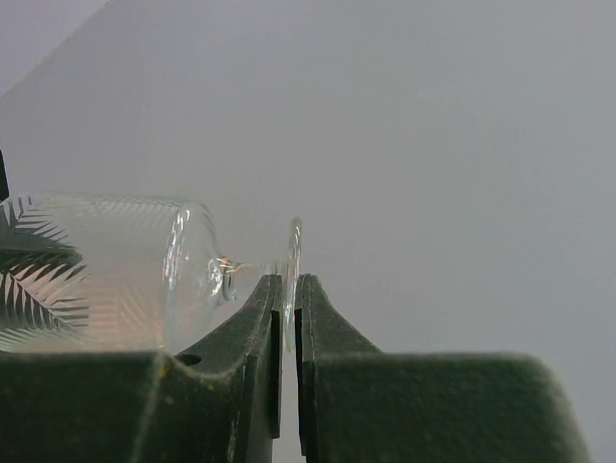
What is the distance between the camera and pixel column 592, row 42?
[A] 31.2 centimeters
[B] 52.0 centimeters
B
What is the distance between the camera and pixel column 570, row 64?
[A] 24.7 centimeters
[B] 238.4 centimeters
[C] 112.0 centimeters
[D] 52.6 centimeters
D
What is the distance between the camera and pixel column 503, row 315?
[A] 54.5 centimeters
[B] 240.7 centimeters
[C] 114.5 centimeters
A
